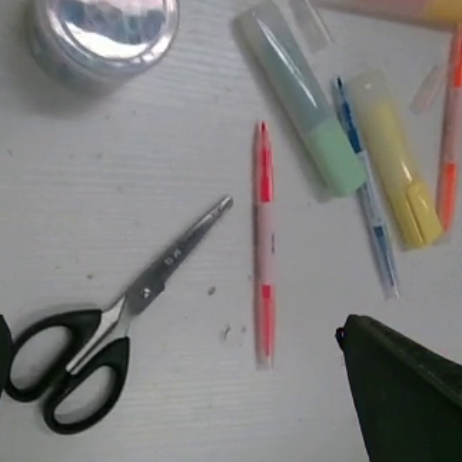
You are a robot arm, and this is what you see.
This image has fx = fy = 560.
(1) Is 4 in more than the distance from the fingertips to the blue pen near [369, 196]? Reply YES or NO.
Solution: NO
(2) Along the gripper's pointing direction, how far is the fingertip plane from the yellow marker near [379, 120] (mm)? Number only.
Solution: 197
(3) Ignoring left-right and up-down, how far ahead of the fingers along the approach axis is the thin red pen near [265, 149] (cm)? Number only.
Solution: 17.0
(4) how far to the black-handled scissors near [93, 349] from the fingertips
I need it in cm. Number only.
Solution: 15.7
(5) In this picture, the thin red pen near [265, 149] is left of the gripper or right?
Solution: right
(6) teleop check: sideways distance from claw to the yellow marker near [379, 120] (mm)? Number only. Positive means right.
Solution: +116
